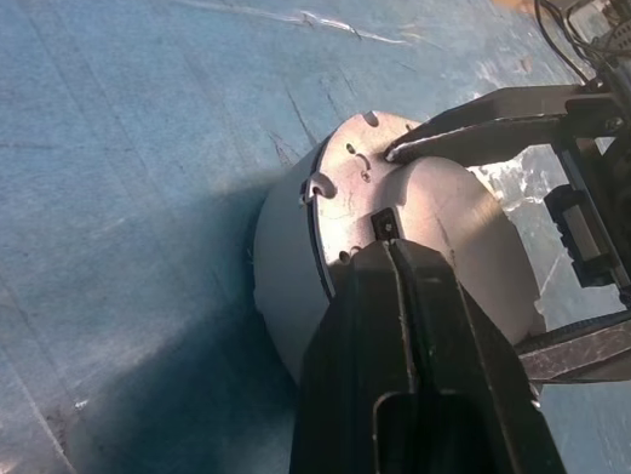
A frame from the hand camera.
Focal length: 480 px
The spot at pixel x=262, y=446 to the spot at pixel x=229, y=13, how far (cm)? 14.6 cm
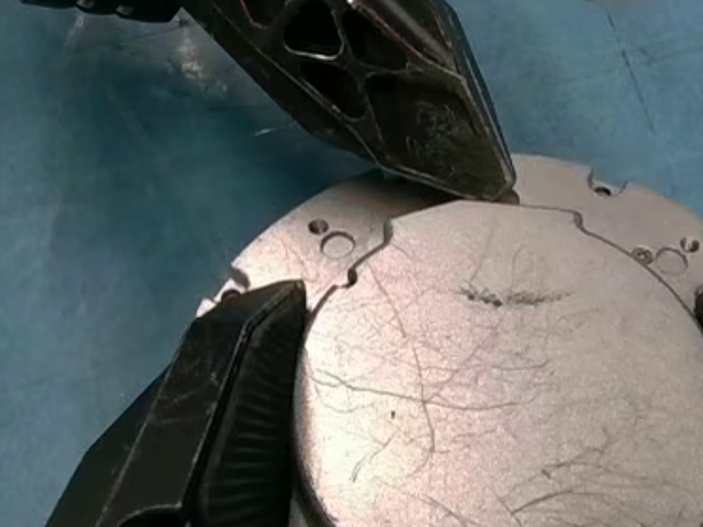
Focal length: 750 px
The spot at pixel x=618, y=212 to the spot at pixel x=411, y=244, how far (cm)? 3.4 cm
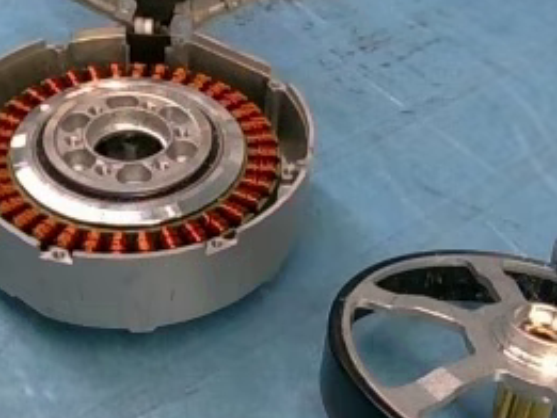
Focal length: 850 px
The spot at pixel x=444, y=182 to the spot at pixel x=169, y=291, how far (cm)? 9.5 cm
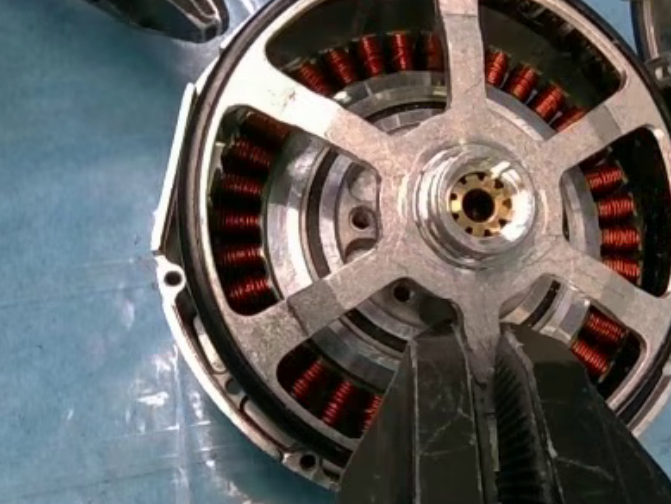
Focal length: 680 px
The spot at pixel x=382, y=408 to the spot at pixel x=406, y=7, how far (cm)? 6.5 cm
